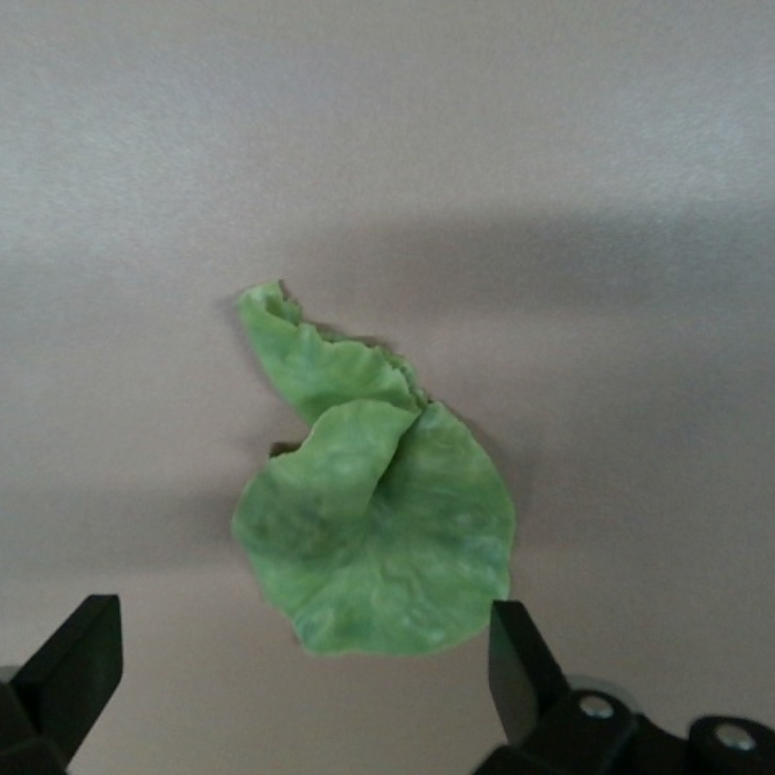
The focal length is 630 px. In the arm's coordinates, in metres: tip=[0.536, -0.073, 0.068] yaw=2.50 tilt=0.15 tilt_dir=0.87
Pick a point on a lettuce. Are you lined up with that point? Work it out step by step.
Lettuce: at (375, 532)
Going straight down, the gripper lands at: (317, 536)
Error right in the picture ≈ 0.021 m
Error up in the picture ≈ -0.003 m
Picture right, in the arm's axes = (cos(yaw), sin(yaw)) = (cos(2.50), sin(2.50)) = (-0.801, 0.598)
Picture up, in the arm's axes = (-sin(yaw), cos(yaw)) = (-0.598, -0.801)
Move = error right · picture right + error up · picture up = 0.021 · (-0.801, 0.598) + (-0.003) · (-0.598, -0.801) = (-0.015, 0.015) m
Goal = tip + move = (0.536, -0.073) + (-0.015, 0.015) = (0.521, -0.058) m
Length of the move = √((-0.015)² + 0.015²) = 0.021 m
Lined up (within 0.02 m)? 0.021 ≥ 0.02, so no
